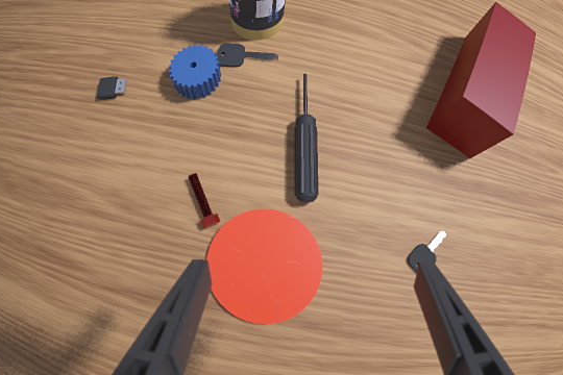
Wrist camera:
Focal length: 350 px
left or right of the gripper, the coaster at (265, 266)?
left
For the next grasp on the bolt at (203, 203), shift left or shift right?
left
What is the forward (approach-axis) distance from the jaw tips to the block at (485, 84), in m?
0.165 m
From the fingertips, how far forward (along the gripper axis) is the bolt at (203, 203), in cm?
13.3 cm
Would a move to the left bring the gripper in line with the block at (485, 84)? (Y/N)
N
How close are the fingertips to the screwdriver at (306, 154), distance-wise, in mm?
160 mm
